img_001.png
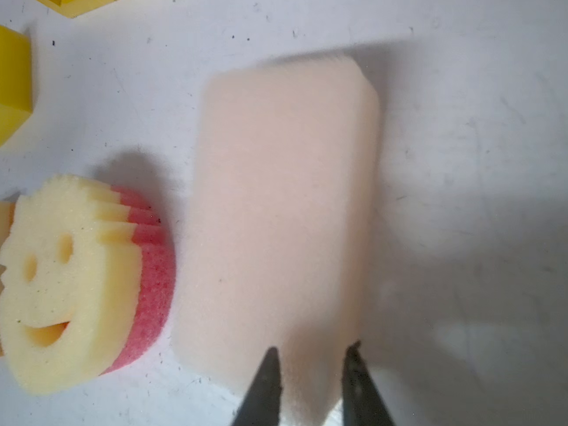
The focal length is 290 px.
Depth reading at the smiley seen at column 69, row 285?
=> approximately 15.3 centimetres
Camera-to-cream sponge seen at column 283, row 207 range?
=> approximately 10.6 centimetres
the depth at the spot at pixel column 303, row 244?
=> approximately 10.1 centimetres
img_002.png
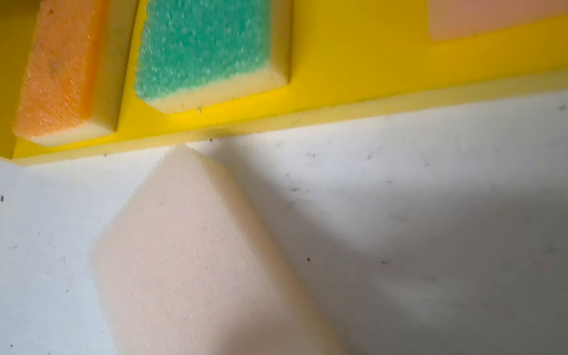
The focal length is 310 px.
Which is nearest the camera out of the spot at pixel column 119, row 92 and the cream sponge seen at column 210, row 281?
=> the cream sponge seen at column 210, row 281
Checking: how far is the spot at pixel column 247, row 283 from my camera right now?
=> approximately 10.1 centimetres
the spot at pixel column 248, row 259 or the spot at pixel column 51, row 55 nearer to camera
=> the spot at pixel column 248, row 259
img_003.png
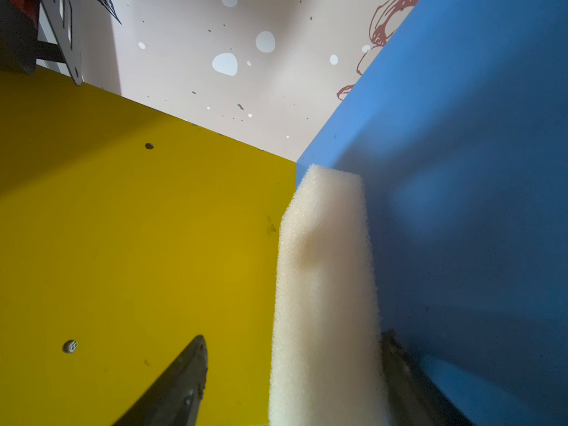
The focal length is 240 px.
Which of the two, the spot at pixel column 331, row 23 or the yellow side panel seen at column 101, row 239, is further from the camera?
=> the spot at pixel column 331, row 23
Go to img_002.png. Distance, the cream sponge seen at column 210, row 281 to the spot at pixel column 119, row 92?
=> approximately 12.6 centimetres
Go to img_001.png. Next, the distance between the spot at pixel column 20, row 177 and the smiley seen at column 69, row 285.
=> approximately 19.9 centimetres
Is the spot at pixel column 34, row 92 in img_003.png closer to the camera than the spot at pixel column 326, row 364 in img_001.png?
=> no
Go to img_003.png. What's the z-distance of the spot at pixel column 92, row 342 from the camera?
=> approximately 13.4 centimetres
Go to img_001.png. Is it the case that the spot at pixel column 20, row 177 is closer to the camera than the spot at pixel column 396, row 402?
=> no
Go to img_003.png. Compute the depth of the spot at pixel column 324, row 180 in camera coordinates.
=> approximately 12.5 centimetres
